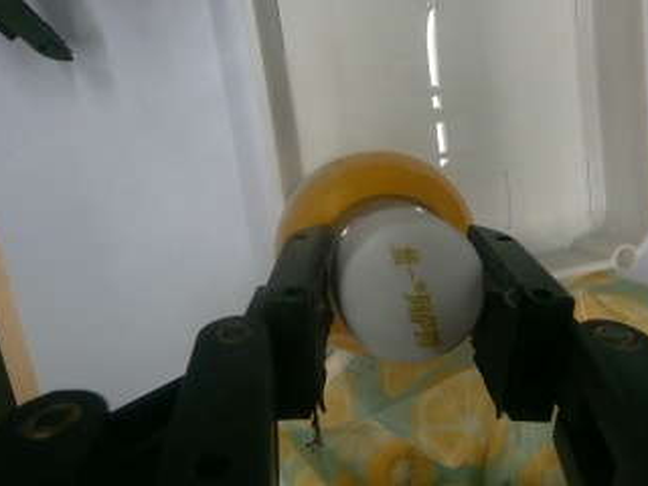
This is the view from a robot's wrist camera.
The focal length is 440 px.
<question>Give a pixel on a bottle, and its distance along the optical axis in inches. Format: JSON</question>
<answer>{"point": [408, 290], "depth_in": 3.4}</answer>
